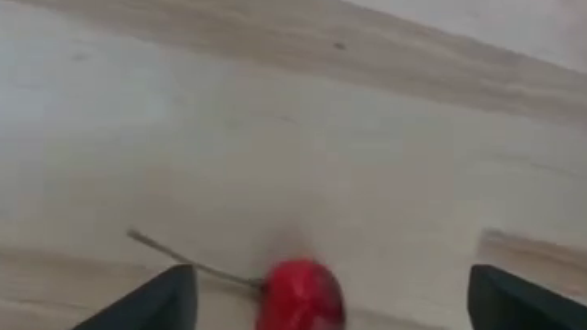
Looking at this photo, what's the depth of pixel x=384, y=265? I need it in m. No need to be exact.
Roughly 0.13 metres.
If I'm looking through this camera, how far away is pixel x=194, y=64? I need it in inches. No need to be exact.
Roughly 5 inches.
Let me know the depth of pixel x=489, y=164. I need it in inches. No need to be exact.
Roughly 5 inches.
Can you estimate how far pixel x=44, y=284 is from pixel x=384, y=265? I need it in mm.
Roughly 84 millimetres.
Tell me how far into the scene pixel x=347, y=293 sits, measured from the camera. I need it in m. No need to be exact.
Roughly 0.13 metres.
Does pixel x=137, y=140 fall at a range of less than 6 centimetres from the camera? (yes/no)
No.
